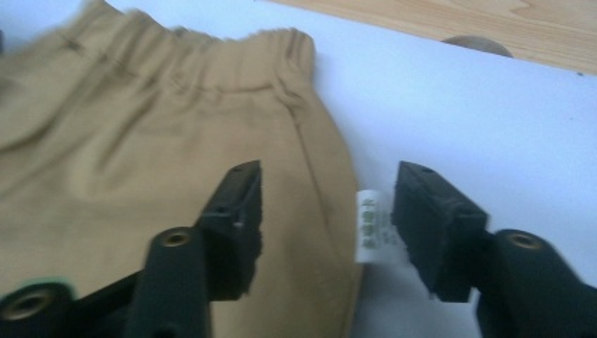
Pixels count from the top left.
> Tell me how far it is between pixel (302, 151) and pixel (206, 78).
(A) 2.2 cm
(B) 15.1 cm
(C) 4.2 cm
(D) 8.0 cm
D
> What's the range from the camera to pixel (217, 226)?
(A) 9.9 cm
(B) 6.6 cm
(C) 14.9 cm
B
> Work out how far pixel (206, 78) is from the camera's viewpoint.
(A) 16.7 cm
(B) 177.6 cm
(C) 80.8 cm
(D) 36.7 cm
A
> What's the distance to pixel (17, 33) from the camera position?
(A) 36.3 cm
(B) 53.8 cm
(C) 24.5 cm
C
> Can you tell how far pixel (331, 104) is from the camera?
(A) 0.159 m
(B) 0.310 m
A
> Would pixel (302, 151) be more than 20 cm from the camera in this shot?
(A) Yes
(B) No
B
